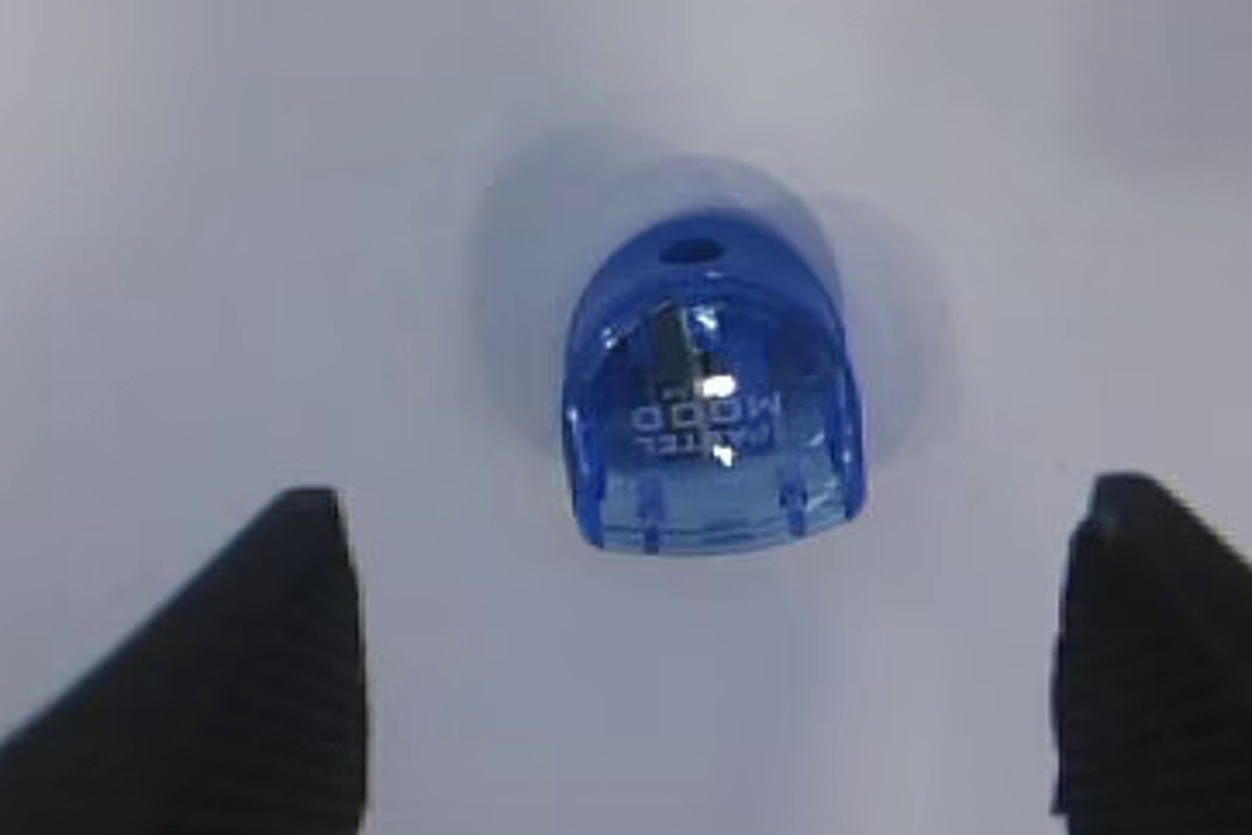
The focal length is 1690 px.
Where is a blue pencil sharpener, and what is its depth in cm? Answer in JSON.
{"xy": [708, 398], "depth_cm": 19.8}
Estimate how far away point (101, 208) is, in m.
0.208
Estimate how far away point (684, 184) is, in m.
0.209
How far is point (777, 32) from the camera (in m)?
0.203
